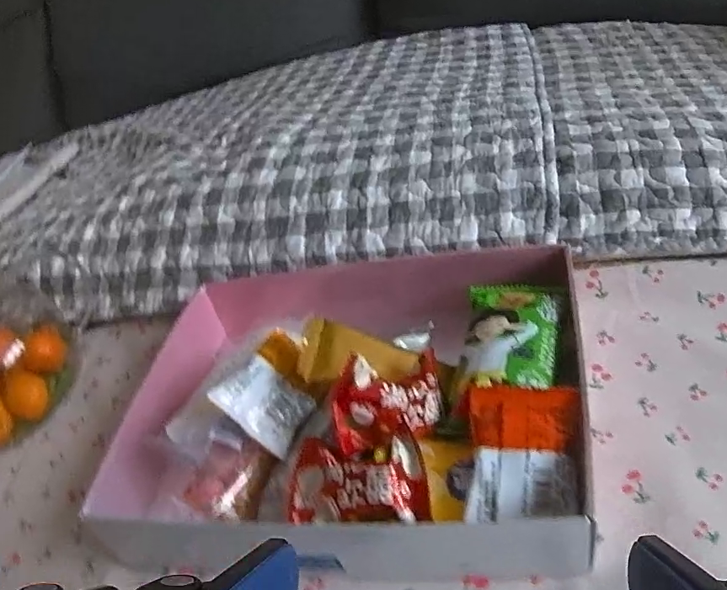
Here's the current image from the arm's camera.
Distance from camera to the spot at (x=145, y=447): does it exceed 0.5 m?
no
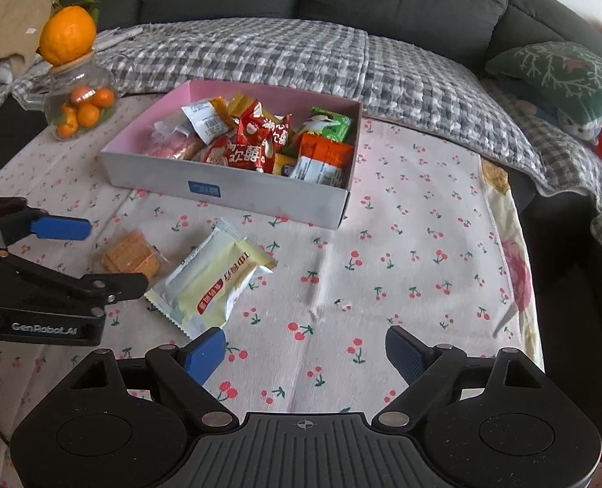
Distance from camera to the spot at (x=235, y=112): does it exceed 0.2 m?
yes
